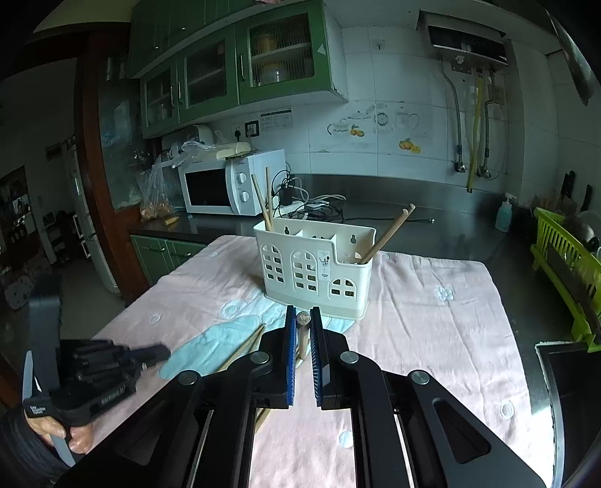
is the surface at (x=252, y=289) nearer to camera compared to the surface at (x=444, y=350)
no
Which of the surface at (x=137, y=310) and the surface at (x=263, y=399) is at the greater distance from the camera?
The more distant is the surface at (x=137, y=310).
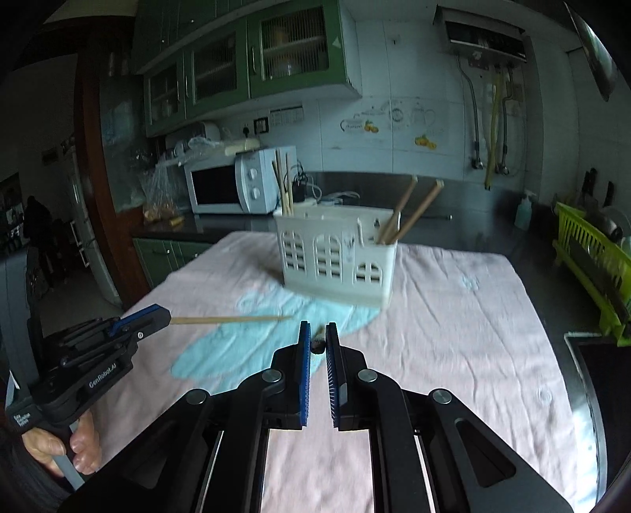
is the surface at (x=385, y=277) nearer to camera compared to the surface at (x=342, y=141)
yes
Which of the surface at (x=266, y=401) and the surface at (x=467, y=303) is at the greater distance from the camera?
The more distant is the surface at (x=467, y=303).
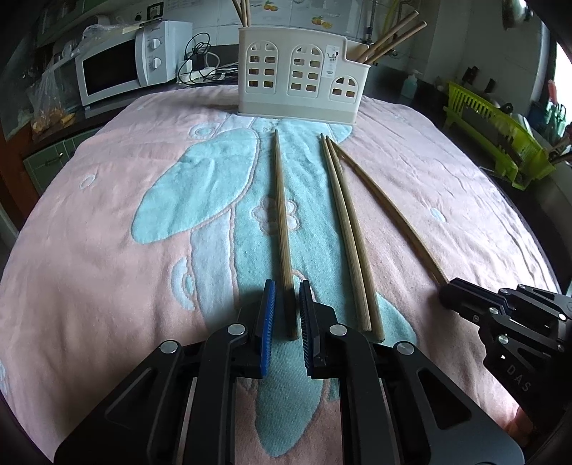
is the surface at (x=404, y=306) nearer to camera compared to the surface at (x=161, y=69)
yes
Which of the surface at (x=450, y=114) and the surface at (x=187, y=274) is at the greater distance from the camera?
The more distant is the surface at (x=450, y=114).
